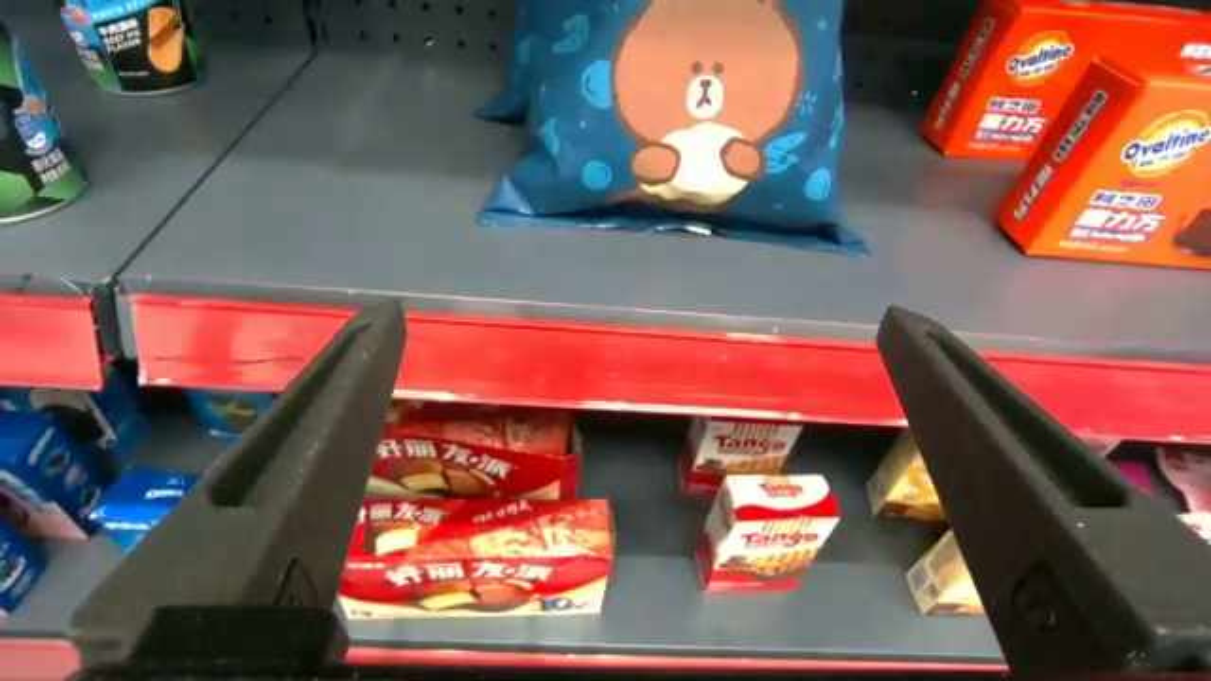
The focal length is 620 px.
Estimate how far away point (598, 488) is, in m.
0.688
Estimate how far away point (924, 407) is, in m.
0.110
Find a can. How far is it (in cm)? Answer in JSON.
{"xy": [133, 34], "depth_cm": 37.4}
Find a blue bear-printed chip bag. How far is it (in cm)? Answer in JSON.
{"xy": [687, 122], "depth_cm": 28.4}
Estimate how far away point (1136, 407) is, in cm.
30.8
